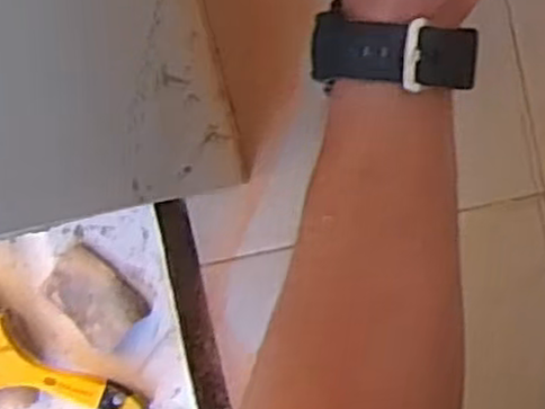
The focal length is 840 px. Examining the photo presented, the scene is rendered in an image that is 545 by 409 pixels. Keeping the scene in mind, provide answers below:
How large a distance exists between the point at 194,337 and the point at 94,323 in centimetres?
8.5

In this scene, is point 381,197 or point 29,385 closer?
point 381,197

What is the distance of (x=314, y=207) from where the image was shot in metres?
0.336

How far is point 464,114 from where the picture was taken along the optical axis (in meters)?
0.683

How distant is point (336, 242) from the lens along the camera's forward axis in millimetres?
335

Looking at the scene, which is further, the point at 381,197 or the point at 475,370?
the point at 475,370

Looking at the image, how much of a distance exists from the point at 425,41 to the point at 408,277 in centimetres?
9.4

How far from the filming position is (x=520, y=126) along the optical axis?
68.7cm

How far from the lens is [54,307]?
756 mm

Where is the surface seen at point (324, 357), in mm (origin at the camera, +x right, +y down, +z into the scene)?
(21, 62, 341)

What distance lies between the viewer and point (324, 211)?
1.095 feet

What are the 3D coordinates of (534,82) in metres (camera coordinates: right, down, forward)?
(0.218, -0.102, 0.683)

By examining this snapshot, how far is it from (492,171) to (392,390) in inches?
15.38

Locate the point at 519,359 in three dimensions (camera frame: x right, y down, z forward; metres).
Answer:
(0.213, 0.134, 0.708)

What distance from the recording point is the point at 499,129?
688 mm

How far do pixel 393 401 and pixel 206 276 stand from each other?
1.422 feet

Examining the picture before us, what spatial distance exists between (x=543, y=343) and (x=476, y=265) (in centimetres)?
9.1

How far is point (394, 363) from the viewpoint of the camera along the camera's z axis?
0.339 metres

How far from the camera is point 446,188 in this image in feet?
1.119

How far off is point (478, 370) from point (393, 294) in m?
0.407

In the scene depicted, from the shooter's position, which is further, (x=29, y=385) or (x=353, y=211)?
(x=29, y=385)
